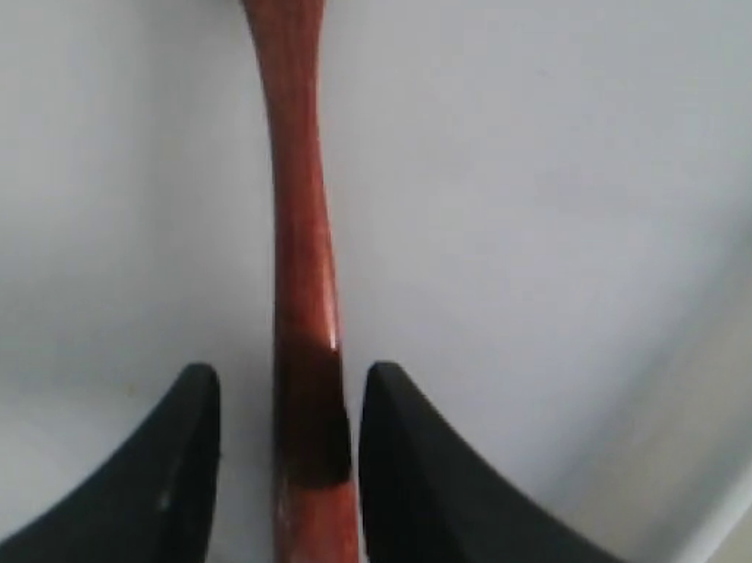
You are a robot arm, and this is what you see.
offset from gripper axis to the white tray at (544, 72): right by 4.4cm, then up by 5.2cm
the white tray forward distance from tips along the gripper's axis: 2.6cm
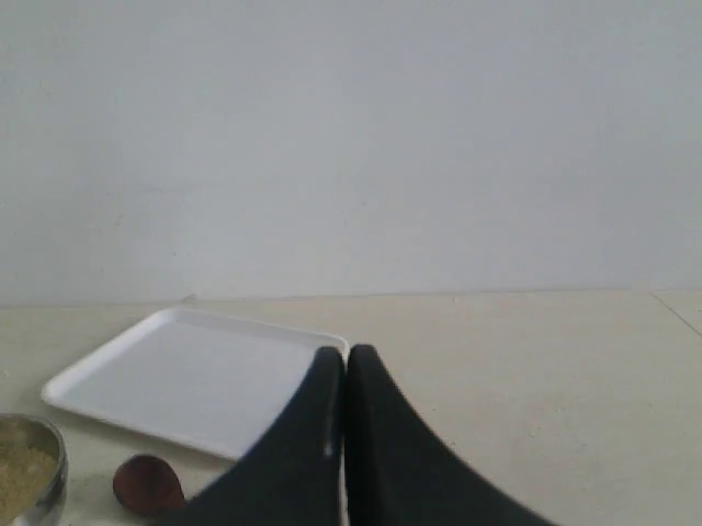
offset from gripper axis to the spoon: left by 14.4cm, then down by 23.7cm
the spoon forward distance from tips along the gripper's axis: 21.2cm
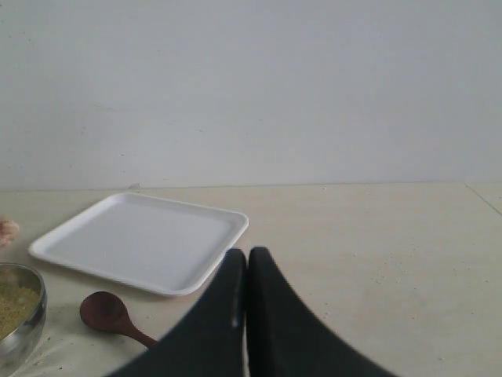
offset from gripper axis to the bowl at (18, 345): left by 19.2cm, then down by 17.8cm
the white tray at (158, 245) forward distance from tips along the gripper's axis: 36.6cm
